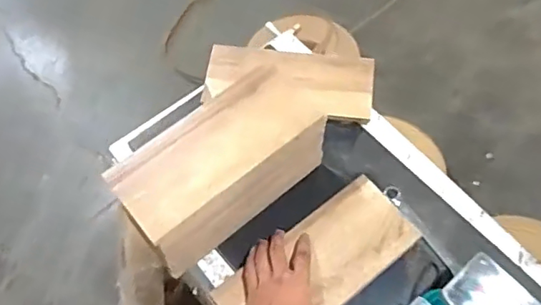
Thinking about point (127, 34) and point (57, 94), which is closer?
point (57, 94)

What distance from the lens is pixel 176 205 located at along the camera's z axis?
73.5cm

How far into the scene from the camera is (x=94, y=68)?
2173 mm

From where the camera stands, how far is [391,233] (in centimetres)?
80.5

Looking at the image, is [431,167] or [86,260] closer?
[431,167]

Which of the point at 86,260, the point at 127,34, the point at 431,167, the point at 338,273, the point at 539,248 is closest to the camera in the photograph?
the point at 338,273

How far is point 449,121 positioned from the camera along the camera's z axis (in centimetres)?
191.8

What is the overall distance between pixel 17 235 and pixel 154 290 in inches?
30.38

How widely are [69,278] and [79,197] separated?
268 mm

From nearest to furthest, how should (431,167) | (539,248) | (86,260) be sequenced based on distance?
(431,167) → (539,248) → (86,260)

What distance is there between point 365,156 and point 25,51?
1808 millimetres

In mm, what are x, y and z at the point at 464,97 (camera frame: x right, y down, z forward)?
(750, -211, 2097)

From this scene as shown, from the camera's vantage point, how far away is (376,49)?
2187 mm

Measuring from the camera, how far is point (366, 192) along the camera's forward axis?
0.833 m

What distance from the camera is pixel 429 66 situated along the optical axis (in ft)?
6.866

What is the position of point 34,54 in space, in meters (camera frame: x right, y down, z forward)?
(-0.962, -0.398, 2.215)

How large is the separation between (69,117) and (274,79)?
1.364 meters

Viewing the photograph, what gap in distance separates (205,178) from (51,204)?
1.281m

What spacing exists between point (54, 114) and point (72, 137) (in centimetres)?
11.7

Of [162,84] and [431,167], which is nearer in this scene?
[431,167]

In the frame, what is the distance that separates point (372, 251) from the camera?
0.799m

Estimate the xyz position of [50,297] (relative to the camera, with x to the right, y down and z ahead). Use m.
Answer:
(-0.721, 0.474, 1.778)

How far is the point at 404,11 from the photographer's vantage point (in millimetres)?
2147
